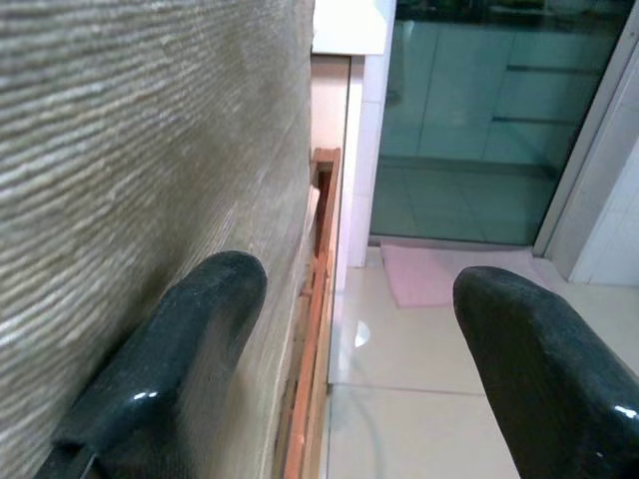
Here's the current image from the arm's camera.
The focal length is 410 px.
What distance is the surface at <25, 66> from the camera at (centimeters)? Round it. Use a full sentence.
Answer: Looking through the camera, the surface at <25, 66> is about 5 cm away.
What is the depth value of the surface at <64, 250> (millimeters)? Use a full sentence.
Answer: The surface at <64, 250> sits 61 mm from the camera.
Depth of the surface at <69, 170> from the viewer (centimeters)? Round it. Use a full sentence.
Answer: The range from the camera to the surface at <69, 170> is 6 cm.
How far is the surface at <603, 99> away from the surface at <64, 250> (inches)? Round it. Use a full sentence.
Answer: From the surface at <603, 99> to the surface at <64, 250> it is 56 in.
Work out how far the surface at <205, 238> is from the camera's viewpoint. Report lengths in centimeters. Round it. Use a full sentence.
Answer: The surface at <205, 238> is at a depth of 11 cm.
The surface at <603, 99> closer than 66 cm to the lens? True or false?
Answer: False
